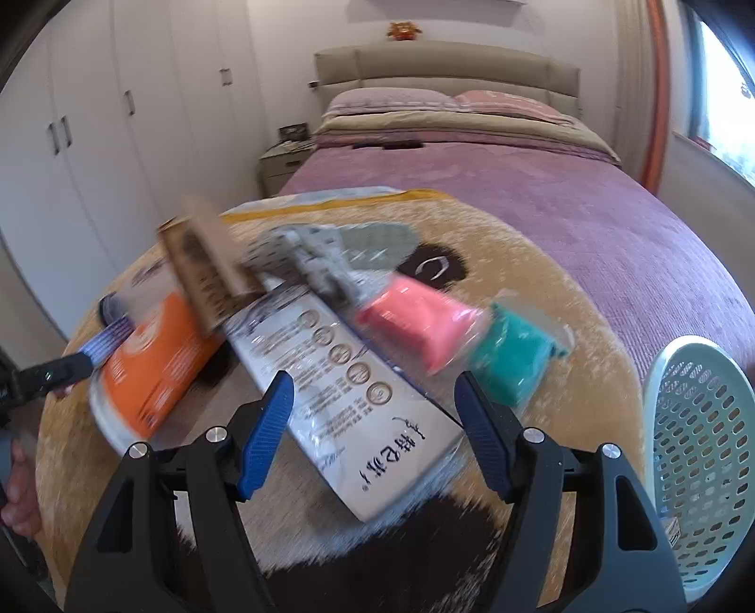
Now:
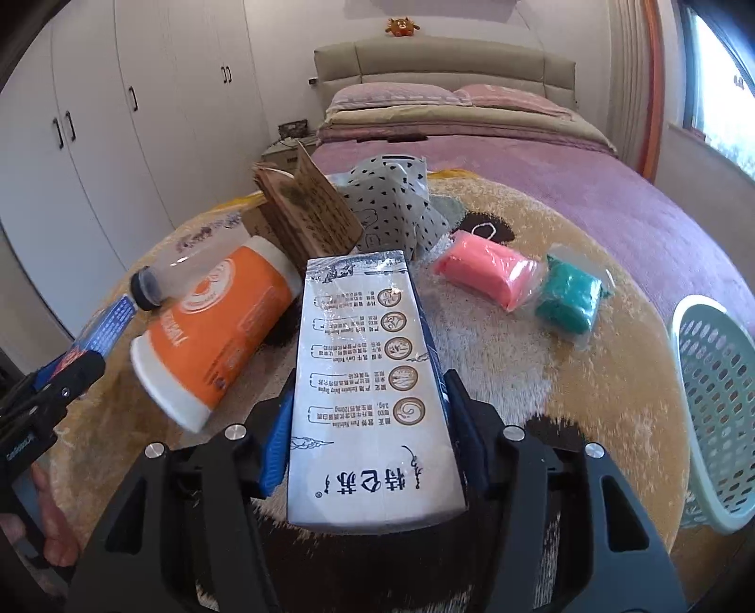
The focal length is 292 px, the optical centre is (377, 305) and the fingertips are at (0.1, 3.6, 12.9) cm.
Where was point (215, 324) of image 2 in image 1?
[146, 367]
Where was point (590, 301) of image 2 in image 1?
[530, 367]
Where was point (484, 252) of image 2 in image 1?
[411, 304]
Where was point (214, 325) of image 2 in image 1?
[146, 368]
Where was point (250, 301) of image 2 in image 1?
[175, 348]
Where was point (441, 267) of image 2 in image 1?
[364, 318]
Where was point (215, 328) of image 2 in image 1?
[146, 371]
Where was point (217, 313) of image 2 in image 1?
[148, 357]
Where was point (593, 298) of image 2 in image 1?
[536, 362]
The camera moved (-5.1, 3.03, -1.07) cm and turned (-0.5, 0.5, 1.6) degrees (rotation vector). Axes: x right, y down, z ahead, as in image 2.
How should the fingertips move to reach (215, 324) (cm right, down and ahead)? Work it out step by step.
Same point in image 1: (146, 367)
Lens distortion: too large to triangulate
Depth by eye ≈ 14.3 cm
Right of the camera ≈ -8.9 cm
Down from the camera ≈ 1.0 cm
From the fingertips = (right, down, depth) - fingertips = (-8.9, 1.0, 14.3) - (0.1, 3.6, 12.9) = (-9.0, -2.6, 1.4) cm
Between the fingers? no
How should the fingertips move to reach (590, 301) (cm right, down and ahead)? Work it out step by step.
Same point in image 1: (530, 367)
Lens distortion: too large to triangulate
Depth by eye ≈ 13.9 cm
Right of the camera ≈ 12.7 cm
Down from the camera ≈ -0.3 cm
From the fingertips = (right, down, depth) - fingertips = (12.7, -0.3, 13.9) - (0.1, 3.6, 12.9) = (12.6, -3.9, 1.0) cm
Between the fingers? no
